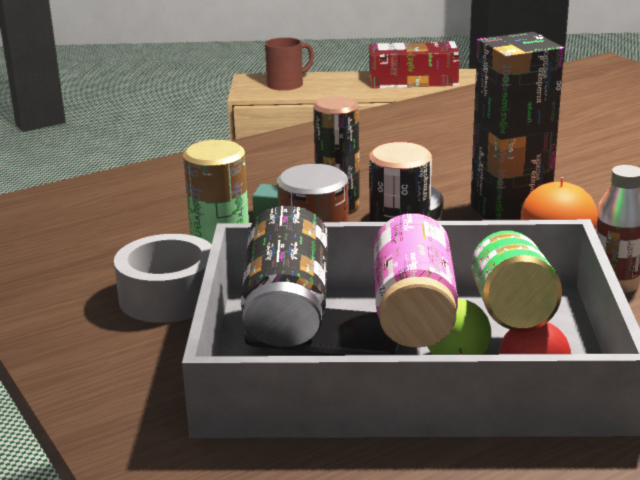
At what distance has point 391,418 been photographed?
2.971 feet

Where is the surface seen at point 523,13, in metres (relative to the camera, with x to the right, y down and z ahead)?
(0.641, -0.713, 3.432)

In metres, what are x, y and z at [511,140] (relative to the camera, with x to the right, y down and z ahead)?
(0.214, -0.111, 1.216)

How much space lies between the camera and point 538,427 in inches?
35.66

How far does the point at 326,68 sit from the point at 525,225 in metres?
2.873

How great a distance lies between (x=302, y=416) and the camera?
90.7 cm

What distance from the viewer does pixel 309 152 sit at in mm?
1483

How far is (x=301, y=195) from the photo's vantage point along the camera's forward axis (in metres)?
1.105

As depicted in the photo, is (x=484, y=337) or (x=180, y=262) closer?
(x=484, y=337)

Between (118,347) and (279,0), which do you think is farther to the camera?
(279,0)

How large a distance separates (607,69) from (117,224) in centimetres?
89.2

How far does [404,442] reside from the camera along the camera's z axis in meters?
0.907

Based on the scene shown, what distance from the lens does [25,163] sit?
3.172 meters

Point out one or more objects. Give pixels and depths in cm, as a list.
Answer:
- bottle [622,225]: 108.7 cm
- box [514,121]: 120.7 cm

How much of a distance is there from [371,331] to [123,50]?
3.343 metres

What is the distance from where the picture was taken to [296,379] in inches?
35.05

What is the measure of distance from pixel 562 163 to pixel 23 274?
0.698 m

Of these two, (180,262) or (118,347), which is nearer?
(118,347)
